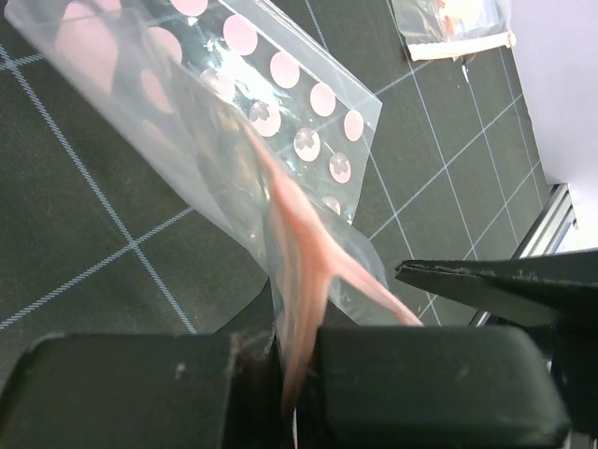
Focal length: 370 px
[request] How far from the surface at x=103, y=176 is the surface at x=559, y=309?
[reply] 22.6 centimetres
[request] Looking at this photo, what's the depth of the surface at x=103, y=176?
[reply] 20.4 centimetres
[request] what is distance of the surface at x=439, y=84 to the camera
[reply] 40.4 centimetres
